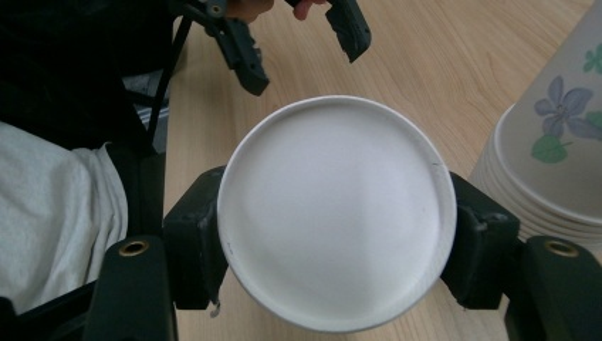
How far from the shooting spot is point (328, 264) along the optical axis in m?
0.07

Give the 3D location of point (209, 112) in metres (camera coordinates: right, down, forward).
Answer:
(-0.103, -0.065, 0.349)

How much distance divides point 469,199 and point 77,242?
0.29 m

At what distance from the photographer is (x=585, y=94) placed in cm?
9.6

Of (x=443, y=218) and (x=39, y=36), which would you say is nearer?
(x=443, y=218)

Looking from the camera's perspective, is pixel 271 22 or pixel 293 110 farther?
pixel 271 22

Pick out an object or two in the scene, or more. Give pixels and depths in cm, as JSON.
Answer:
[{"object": "single paper cup", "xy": [338, 213], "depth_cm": 7.6}]

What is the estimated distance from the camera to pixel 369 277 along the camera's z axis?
0.239 feet

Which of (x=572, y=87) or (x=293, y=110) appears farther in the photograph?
(x=572, y=87)

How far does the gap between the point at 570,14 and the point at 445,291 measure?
322mm

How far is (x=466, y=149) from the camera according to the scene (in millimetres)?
260

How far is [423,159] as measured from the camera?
0.07m

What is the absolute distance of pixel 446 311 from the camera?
20.1 cm

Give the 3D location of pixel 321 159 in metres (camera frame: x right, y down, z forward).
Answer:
(0.005, -0.003, 0.077)

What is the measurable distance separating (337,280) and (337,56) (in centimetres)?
32.5

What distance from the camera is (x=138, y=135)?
46.4 centimetres

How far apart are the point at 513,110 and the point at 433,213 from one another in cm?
9.9

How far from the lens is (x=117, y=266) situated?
6.1cm
